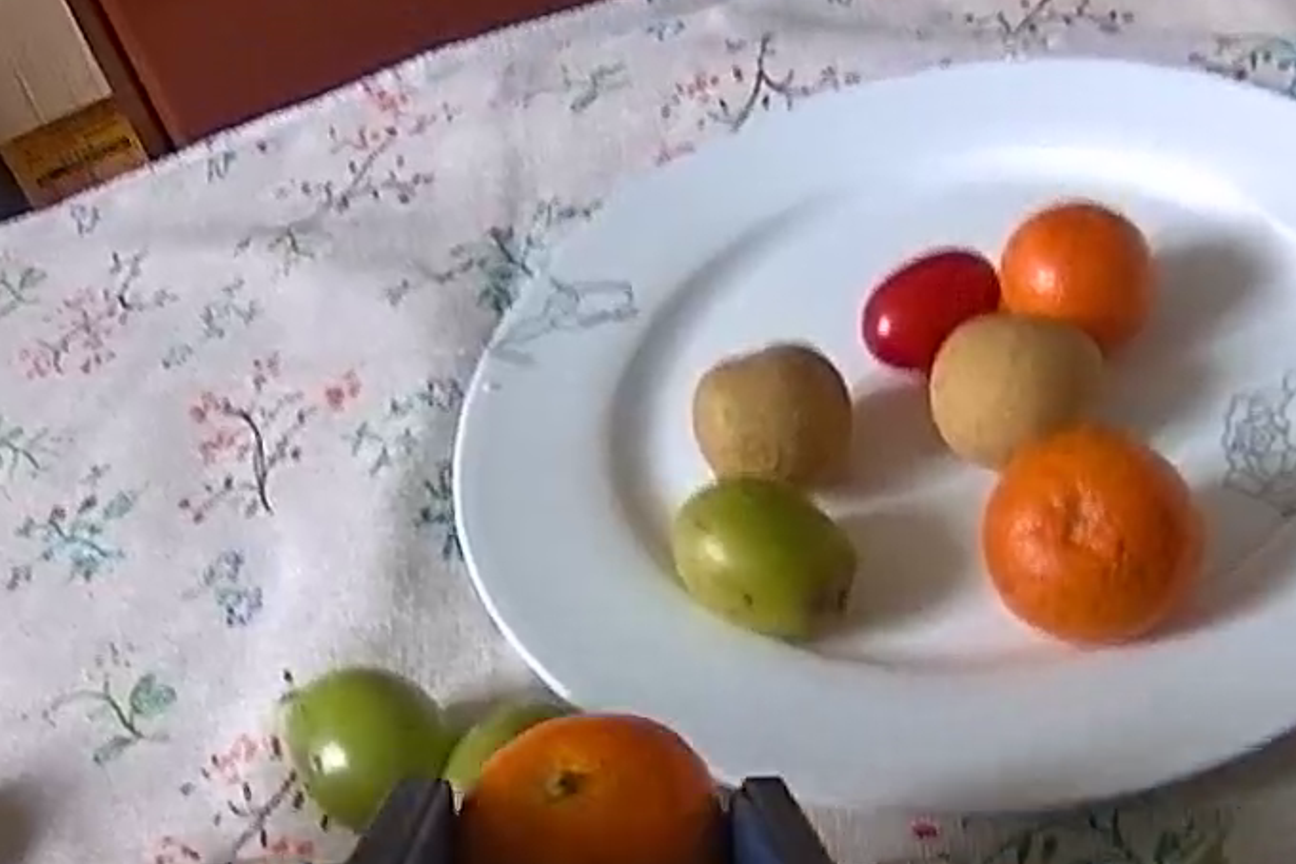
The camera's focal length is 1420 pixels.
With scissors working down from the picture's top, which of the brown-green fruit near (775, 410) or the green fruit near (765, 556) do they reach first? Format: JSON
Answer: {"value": "the brown-green fruit"}
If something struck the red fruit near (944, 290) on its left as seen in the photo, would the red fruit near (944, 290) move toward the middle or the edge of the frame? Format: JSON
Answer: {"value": "the edge"}
